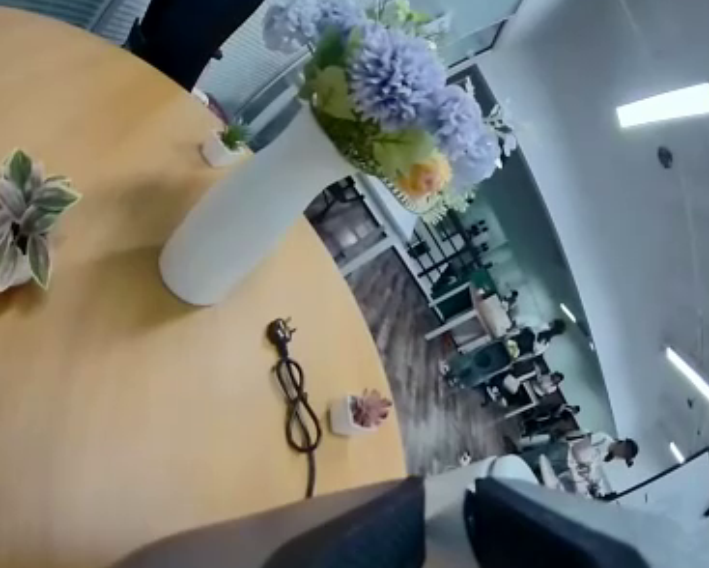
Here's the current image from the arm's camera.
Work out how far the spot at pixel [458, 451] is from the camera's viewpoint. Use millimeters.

2242 mm.

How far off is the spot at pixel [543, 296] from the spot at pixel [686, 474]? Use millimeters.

3521 mm.

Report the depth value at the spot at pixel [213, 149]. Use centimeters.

48.9 cm.

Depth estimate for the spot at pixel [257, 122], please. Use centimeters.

150.3 cm.

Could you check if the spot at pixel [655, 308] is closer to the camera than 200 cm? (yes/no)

No.

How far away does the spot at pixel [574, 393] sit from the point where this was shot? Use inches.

141.1 in.

